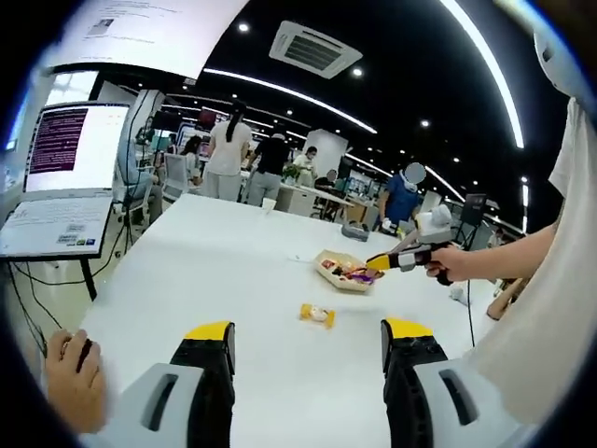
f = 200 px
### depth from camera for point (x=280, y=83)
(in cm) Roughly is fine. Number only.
304

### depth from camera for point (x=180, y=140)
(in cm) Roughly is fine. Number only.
497

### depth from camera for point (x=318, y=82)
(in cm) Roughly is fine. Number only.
289

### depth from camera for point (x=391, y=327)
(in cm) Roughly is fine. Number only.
10

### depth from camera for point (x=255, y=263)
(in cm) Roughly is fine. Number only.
51

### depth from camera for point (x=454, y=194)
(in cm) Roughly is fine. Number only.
455

